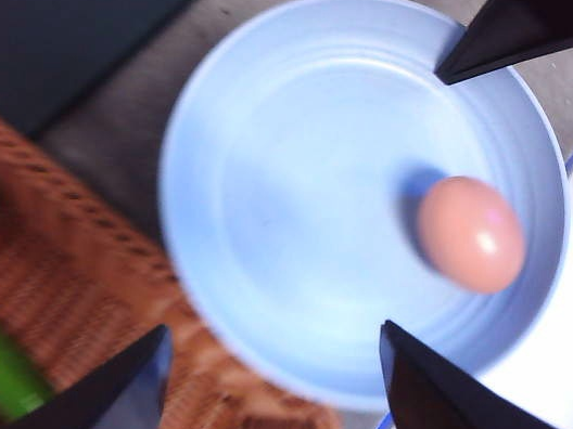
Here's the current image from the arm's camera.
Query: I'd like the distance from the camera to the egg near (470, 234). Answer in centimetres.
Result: 23.6
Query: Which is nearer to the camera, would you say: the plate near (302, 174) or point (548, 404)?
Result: plate near (302, 174)
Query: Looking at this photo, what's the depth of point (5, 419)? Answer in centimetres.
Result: 25.6
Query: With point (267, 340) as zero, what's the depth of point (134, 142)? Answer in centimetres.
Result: 7.9
